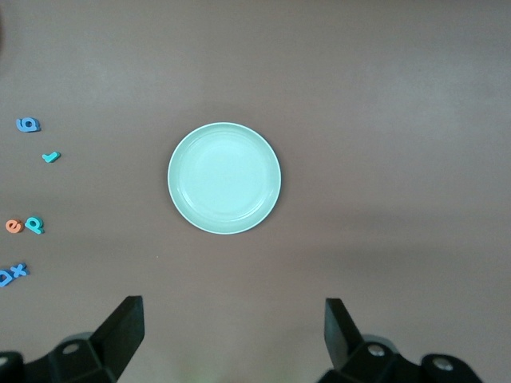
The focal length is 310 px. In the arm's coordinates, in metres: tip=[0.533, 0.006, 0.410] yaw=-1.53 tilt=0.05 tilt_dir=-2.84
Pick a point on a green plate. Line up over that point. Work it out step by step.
Green plate: at (224, 178)
Going straight down, the gripper lands at: (246, 189)
Offset right in the image ≈ -0.039 m
Offset up in the image ≈ 0.022 m
Image right, in the arm's axes = (cos(yaw), sin(yaw)) = (cos(-1.53), sin(-1.53)) = (0.041, -0.999)
Image up, in the arm's axes = (-sin(yaw), cos(yaw)) = (0.999, 0.041)
Move = offset right * image right + offset up * image up = -0.039 * (0.041, -0.999) + 0.022 * (0.999, 0.041) = (0.020, 0.040) m
New position = tip + move = (0.533, 0.006) + (0.020, 0.040) = (0.553, 0.046) m
Distance to move = sqrt(0.020^2 + 0.040^2) = 0.045 m
Lined up before the move (within 0.02 m)? 0.045 >= 0.02, so no
